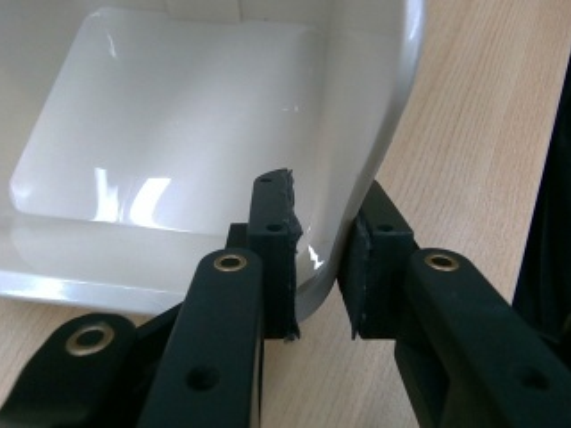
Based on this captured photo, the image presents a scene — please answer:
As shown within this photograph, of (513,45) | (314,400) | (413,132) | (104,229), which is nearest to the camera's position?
(314,400)

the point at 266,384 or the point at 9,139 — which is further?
the point at 9,139

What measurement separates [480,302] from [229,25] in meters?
0.186

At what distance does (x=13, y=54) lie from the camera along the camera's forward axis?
0.547 feet

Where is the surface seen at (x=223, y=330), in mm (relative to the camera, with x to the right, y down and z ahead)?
(-10, 18, 60)

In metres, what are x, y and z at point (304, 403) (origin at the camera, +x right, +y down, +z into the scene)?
(0.006, 0.063, 0.127)

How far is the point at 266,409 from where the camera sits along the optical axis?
0.413 ft

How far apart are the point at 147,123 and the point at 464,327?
15.9 cm

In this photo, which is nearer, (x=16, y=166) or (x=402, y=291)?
(x=402, y=291)

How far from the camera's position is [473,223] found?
6.19 inches

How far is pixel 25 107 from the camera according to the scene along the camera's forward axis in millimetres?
173

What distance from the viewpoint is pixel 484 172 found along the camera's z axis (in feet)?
0.552

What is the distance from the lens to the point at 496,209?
0.525ft

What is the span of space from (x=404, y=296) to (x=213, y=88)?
14.1 centimetres

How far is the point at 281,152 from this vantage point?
6.72 inches

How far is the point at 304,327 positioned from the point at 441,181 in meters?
0.086

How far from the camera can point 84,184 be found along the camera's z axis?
0.542ft

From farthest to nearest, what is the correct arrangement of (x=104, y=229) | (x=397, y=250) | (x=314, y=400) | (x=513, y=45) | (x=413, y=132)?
(x=513, y=45), (x=413, y=132), (x=104, y=229), (x=314, y=400), (x=397, y=250)

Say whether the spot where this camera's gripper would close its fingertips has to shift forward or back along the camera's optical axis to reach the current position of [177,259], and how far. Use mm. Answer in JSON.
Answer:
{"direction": "forward", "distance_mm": 31}

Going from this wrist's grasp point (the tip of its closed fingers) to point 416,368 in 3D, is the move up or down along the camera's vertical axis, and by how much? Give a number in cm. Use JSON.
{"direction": "down", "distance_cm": 2.9}

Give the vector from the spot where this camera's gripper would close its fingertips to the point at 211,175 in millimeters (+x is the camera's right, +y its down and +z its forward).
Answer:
(-42, -18, 54)

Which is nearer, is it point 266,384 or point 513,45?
point 266,384

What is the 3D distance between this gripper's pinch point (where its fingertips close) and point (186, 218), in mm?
68

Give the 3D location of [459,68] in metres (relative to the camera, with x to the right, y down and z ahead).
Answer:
(0.088, -0.074, 0.195)

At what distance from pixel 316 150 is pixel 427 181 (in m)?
0.049

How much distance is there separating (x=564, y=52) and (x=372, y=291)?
0.202 metres

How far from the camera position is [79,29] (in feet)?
0.652
